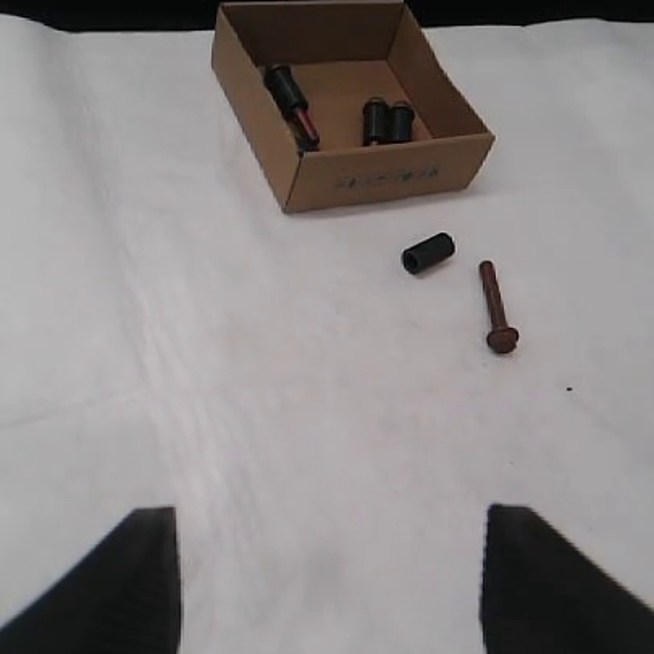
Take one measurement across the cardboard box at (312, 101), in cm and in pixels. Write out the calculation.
True size ~ 16.4 cm
Edges: (234, 111), (452, 84)
Size in the image = sqrt((452 - 234)**2 + (111 - 84)**2) = 220 px
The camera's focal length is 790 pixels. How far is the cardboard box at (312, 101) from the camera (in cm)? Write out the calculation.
Distance = focal length * true size / size in the image = 790 * 16.4 / 220 = 58.9 cm
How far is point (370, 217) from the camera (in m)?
0.561
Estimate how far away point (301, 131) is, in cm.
58.3
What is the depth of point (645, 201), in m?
0.647
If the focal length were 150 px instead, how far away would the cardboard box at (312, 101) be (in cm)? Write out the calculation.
Distance = focal length * true size / size in the image = 150 * 16.4 / 220 = 11.2 cm
